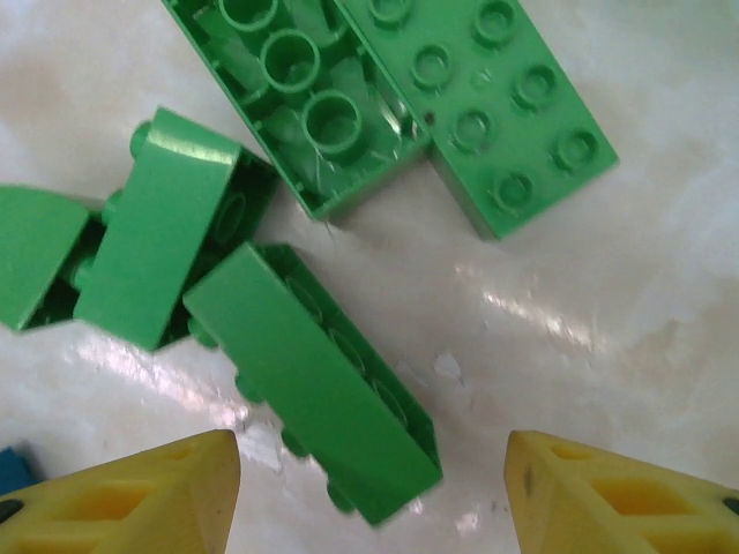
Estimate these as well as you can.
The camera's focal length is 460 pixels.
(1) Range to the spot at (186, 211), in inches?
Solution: 3.6 inches.
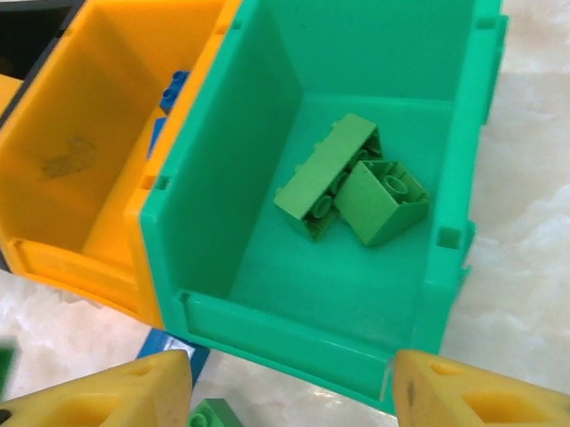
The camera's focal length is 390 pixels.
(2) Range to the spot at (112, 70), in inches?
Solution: 10.5 inches.
